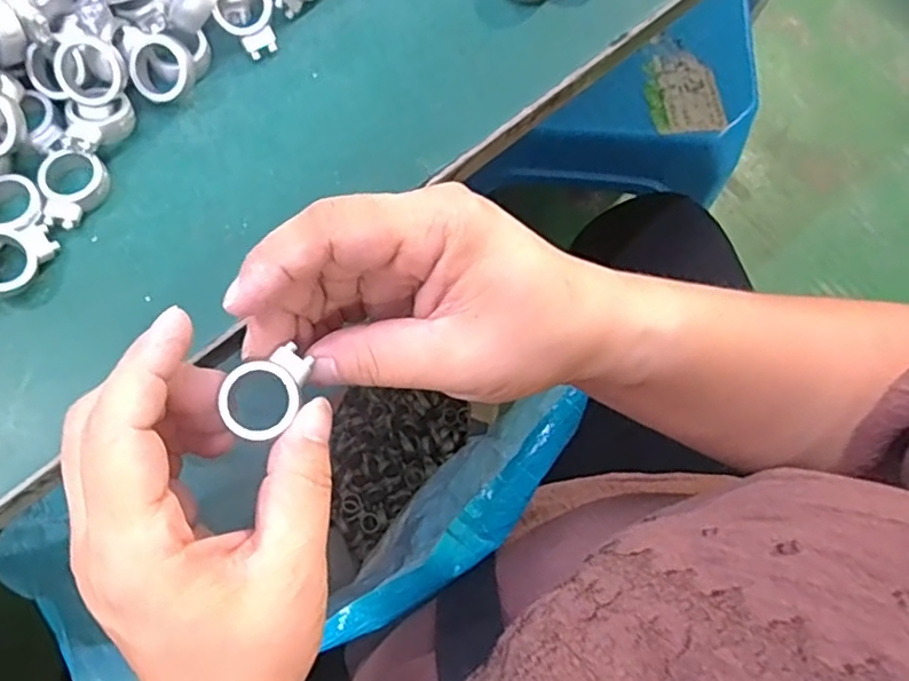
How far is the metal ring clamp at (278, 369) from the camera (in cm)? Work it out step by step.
Opposite edges: (274, 351), (273, 440)
Actual size ≈ 2.8 cm
Size in the image = √((274 - 273)² + (440 - 351)²) = 89 px
Focal length ≈ 660 px
Distance = focal length · actual size / size in the image = 660 · 2.8 / 89 = 20.8 cm
